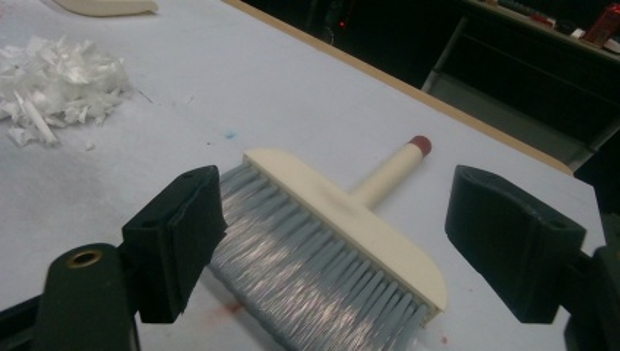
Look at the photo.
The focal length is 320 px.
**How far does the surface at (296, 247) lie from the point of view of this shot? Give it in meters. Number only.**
0.195

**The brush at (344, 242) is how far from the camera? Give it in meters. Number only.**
0.201

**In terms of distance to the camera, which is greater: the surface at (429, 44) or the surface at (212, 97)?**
surface at (429, 44)

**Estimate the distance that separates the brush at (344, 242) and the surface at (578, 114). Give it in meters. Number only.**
1.692

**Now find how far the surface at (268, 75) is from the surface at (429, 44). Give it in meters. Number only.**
1.477

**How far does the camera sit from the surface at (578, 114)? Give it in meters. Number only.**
1.390

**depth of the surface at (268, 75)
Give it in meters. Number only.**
0.377

